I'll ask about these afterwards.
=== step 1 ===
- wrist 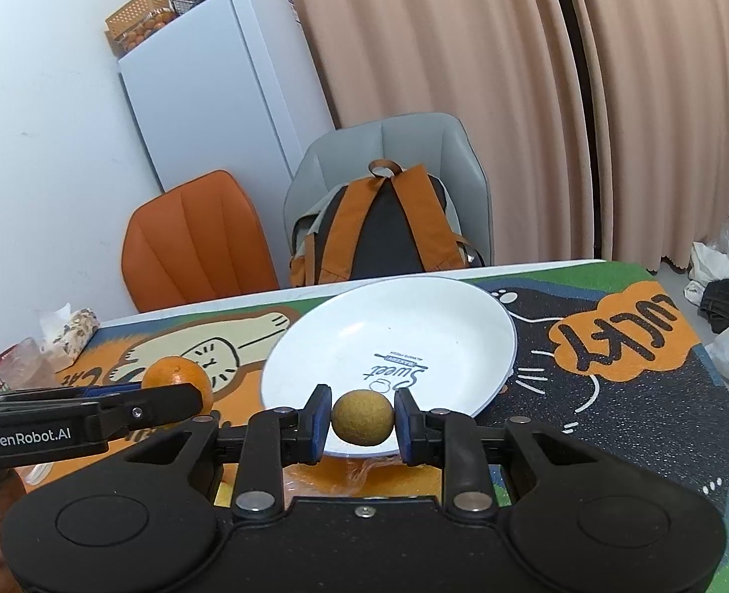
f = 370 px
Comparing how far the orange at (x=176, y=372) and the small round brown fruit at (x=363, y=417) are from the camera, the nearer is the small round brown fruit.
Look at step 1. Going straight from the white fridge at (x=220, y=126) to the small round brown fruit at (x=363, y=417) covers 111.5 centimeters.
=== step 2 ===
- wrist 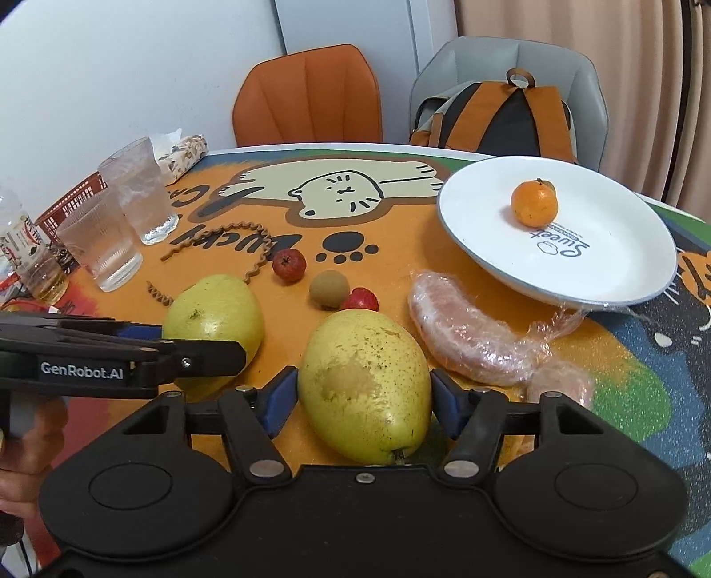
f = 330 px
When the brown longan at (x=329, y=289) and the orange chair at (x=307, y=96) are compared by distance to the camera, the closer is the brown longan.
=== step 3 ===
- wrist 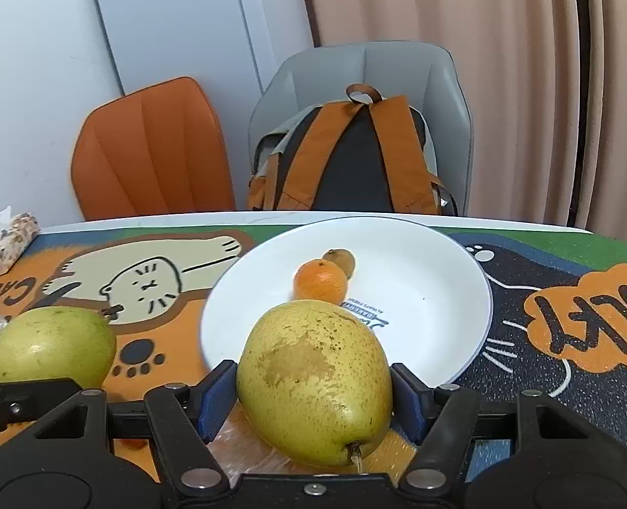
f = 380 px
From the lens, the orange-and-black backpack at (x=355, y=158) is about 64.2 centimeters away.
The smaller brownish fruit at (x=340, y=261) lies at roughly 30.8 centimeters from the camera.
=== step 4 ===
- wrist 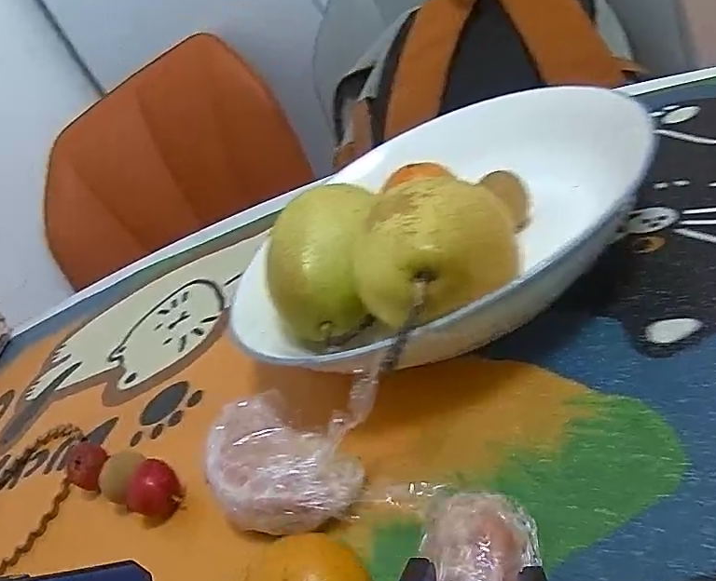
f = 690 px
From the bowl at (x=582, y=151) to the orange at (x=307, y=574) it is 23.2 centimeters.
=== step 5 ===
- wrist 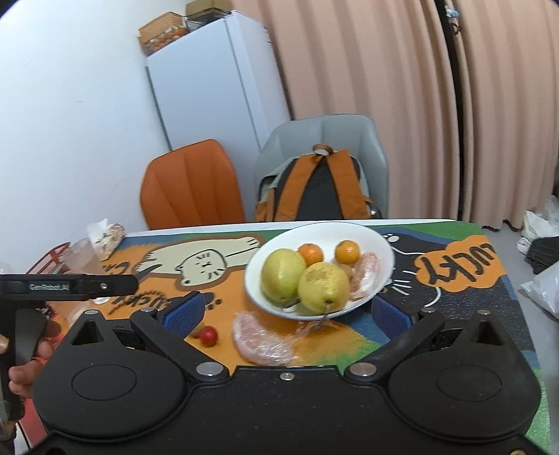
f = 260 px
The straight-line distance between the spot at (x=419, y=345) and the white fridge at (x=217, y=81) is 120.3 centimeters.
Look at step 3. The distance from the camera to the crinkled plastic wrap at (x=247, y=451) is 20.1 centimeters.
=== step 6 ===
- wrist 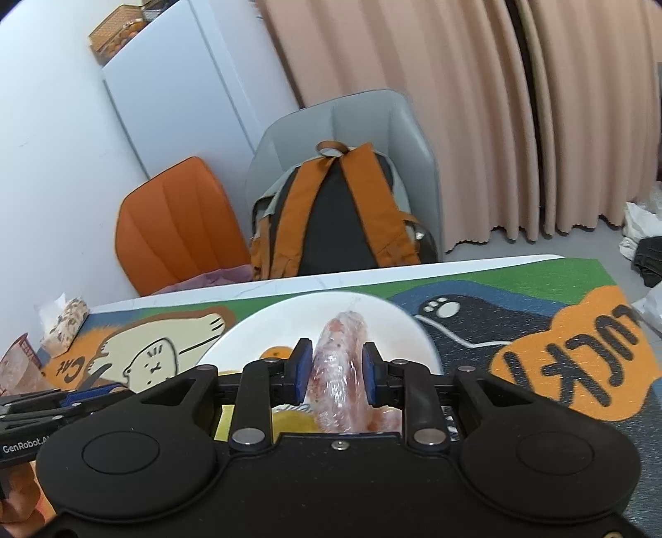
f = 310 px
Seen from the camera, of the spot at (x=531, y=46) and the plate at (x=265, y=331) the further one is the spot at (x=531, y=46).
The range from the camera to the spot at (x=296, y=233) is 58.6 centimeters.
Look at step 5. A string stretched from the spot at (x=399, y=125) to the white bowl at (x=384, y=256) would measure 124.1 centimeters.
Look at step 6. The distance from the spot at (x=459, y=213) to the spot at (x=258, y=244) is 104.9 centimeters.
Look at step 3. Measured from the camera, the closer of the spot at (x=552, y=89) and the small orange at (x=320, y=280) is the small orange at (x=320, y=280).
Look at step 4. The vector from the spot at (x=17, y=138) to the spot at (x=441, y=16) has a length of 81.4 centimeters.
